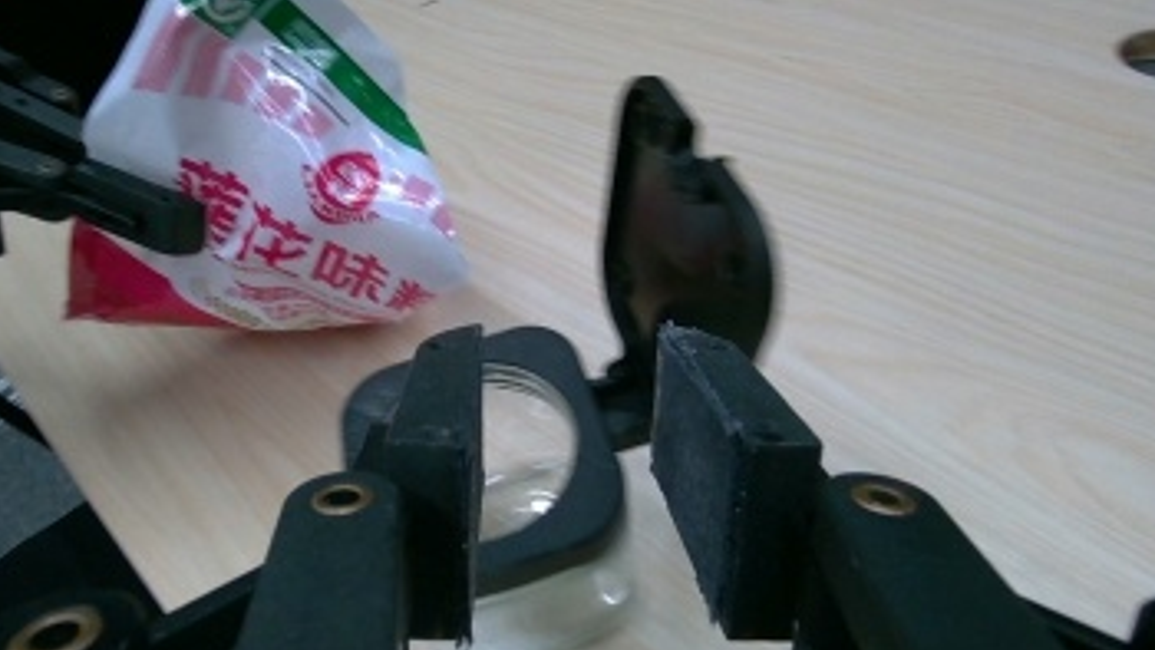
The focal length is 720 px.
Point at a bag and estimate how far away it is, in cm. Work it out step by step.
Location: (245, 113)
Opposite edges: (86, 128), (419, 144)
Apparent size = √((419 − 86)² + (144 − 128)²) = 333 px
True size ≈ 10.5 cm
Distance from the camera = focal length × true size / apparent size = 720 × 10.5 / 333 = 22.7 cm
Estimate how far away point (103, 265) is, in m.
0.276
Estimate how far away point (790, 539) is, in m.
0.077
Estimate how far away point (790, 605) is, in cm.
7.9
